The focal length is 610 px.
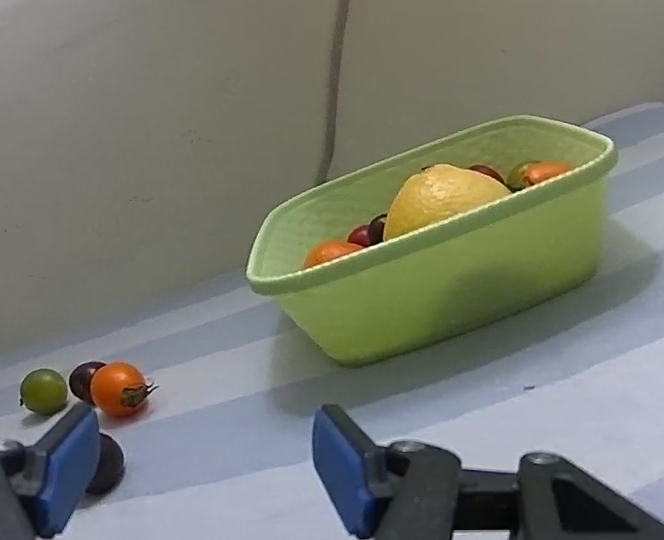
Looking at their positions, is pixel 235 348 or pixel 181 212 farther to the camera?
pixel 181 212

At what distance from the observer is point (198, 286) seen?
50.8cm

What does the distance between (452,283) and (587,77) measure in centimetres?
34.7

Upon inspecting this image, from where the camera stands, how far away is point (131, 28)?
0.46 m

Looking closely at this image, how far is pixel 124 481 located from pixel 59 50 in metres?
0.38

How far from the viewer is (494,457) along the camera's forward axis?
0.592 feet

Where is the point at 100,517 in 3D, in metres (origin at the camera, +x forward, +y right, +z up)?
(0.219, -0.090, -0.100)

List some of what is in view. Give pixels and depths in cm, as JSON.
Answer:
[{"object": "lime green basket", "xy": [432, 304], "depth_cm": 24.6}, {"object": "big yellow fruit", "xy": [443, 196], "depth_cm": 24.9}]

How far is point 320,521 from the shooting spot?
182 mm

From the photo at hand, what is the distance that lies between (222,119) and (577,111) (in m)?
0.31

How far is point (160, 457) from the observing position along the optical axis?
24.9 cm

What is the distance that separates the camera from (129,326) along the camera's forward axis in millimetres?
467

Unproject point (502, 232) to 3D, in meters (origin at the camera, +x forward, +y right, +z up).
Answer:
(0.230, 0.066, 0.014)

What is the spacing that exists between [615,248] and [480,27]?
0.27 m

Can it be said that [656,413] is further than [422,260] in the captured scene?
No

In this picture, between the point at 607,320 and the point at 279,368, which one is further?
the point at 279,368

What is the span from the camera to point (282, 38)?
0.47m

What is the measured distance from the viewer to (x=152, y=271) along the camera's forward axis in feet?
1.73
